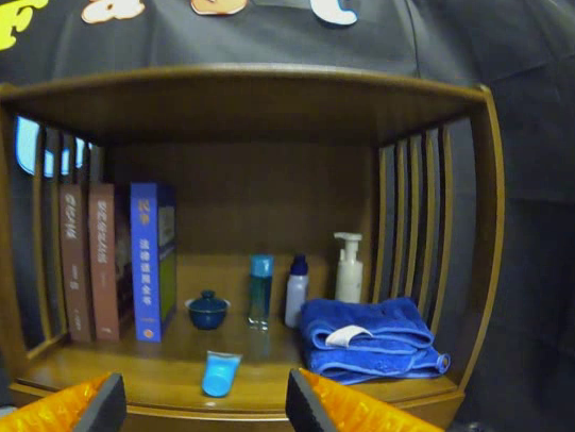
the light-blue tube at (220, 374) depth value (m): 0.341
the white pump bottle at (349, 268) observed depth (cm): 57.4
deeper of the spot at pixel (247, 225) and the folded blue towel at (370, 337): spot at pixel (247, 225)
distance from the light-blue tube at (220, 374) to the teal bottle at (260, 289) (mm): 222
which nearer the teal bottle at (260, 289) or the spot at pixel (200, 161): teal bottle at (260, 289)
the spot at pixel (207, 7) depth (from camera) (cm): 98.8
